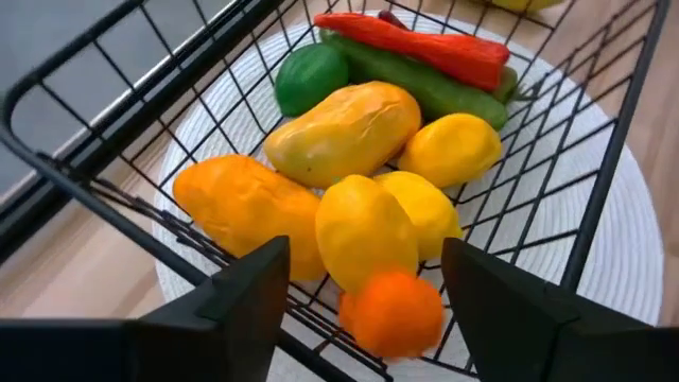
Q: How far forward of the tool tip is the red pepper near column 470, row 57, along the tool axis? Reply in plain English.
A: Roughly 16.1 cm ahead of the tips.
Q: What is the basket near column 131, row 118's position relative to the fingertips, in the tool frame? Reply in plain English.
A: 17.4 cm left, 2.1 cm up and 17.0 cm forward.
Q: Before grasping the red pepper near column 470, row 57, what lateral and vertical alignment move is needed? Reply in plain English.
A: The offset is 7.9 cm right and 6.3 cm up.
